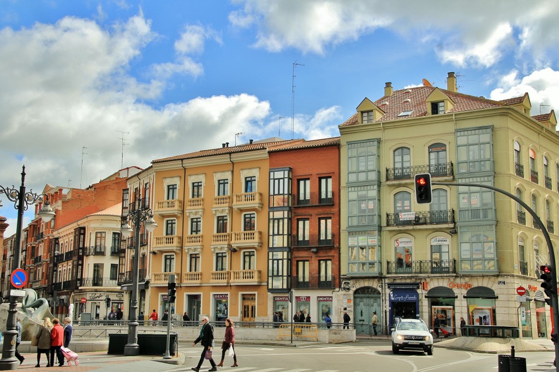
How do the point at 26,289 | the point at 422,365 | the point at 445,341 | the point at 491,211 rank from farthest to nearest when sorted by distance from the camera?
1. the point at 491,211
2. the point at 445,341
3. the point at 26,289
4. the point at 422,365

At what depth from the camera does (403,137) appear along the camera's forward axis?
4575 cm

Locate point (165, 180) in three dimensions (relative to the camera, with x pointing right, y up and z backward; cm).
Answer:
(-938, 43, -5466)

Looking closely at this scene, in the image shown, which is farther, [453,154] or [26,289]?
[453,154]

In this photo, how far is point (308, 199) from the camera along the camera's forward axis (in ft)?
159

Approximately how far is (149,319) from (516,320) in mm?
27041

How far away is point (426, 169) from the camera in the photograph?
4431 cm

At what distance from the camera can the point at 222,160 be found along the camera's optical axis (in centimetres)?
5216

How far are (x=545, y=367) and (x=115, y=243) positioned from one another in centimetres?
4952

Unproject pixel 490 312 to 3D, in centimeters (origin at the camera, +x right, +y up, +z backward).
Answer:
(1301, -782, -4088)

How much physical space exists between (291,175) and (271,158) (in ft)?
7.91

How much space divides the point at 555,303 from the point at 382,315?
980 inches

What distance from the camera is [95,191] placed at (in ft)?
247

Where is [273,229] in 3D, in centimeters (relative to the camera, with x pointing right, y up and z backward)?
(-46, -322, -4856)

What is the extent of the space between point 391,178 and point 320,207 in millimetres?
5645

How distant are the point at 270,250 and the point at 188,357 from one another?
2270cm

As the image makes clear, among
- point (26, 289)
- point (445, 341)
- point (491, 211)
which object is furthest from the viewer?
point (491, 211)

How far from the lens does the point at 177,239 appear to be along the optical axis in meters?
52.3

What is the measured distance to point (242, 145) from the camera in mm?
55188

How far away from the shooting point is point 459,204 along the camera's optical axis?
4259 cm

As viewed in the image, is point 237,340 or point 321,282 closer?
point 237,340

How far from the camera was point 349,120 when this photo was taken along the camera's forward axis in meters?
48.9
